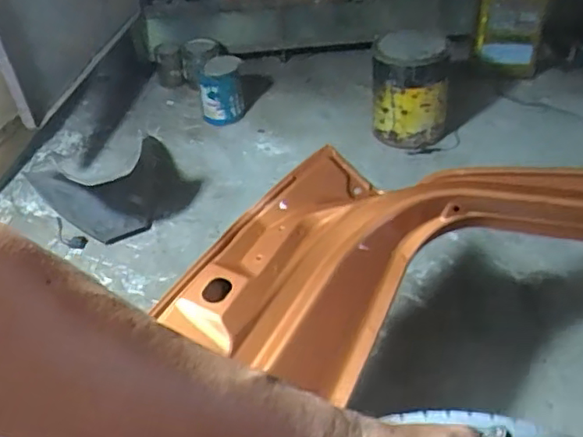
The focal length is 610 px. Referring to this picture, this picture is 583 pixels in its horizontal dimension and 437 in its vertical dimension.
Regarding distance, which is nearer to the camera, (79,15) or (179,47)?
(79,15)

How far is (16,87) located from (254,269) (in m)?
0.64

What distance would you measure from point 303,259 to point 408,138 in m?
0.70

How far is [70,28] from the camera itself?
4.123ft

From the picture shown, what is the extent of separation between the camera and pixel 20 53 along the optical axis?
108.4 centimetres

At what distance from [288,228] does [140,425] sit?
498 millimetres

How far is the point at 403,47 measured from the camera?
1.27 m

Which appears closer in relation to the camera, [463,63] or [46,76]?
[46,76]

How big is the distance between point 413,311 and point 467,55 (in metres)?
1.00

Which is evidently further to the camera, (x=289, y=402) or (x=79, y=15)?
(x=79, y=15)

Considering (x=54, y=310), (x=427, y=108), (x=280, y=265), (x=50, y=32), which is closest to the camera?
(x=54, y=310)

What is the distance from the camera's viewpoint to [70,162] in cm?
140.8

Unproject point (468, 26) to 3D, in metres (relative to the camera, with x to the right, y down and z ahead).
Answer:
(0.473, -0.513, 1.623)

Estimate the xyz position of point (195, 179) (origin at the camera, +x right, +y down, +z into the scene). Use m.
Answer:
(-0.212, -0.085, 1.343)

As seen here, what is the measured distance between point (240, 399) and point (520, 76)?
1494mm

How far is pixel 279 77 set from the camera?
5.340 ft

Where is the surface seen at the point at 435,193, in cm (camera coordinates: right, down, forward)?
(18.6, -3.2, 78.2)

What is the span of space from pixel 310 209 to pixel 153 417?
52.7cm

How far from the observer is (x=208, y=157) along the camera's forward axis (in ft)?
4.48

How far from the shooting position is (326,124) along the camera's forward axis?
144.8cm

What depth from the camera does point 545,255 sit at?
113.3 cm

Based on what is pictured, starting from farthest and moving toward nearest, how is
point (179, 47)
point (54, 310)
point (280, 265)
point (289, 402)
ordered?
point (179, 47), point (280, 265), point (289, 402), point (54, 310)

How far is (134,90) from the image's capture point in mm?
1635
